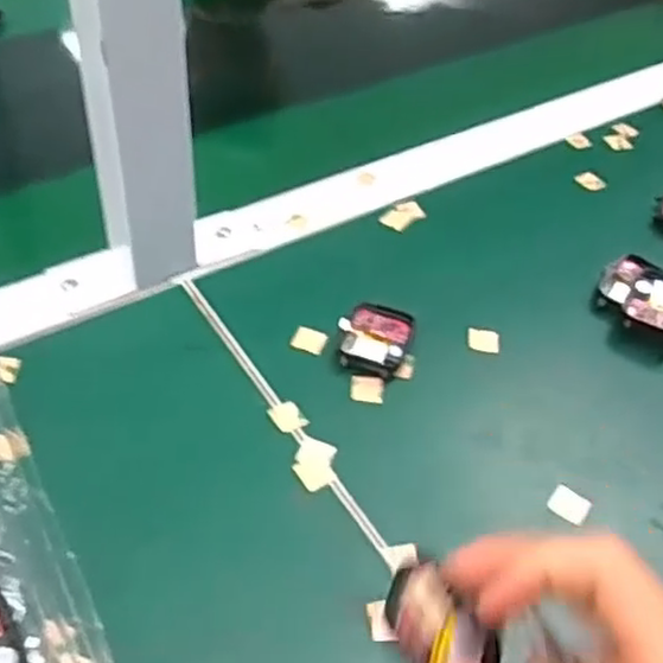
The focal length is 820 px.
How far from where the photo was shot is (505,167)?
1.886ft

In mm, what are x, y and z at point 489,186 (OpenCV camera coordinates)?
(108, -100, 558)

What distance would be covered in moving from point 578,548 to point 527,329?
0.222m

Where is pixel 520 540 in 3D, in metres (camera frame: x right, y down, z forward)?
(0.062, 0.068, 0.278)

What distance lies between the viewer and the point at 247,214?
0.524m

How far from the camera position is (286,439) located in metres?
0.409

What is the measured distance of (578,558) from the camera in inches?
10.29

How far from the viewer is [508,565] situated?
0.270 meters

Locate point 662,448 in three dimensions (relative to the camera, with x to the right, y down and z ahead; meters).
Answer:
(0.166, 0.058, 0.420)

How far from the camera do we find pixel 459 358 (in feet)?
1.488

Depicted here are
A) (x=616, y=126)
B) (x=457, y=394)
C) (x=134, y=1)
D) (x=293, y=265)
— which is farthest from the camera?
(x=616, y=126)

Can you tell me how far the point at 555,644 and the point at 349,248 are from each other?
300 mm

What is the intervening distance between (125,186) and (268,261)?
107 mm

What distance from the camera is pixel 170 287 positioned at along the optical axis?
0.476 m

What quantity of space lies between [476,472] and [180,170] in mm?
215

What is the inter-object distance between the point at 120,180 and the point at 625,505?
295 millimetres

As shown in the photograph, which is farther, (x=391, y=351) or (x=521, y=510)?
(x=391, y=351)

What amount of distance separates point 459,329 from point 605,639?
0.238 meters

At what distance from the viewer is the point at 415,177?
55.7 centimetres

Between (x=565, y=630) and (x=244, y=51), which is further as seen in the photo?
(x=244, y=51)

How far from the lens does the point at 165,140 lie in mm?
408

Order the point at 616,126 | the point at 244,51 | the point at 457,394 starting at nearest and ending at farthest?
1. the point at 457,394
2. the point at 616,126
3. the point at 244,51
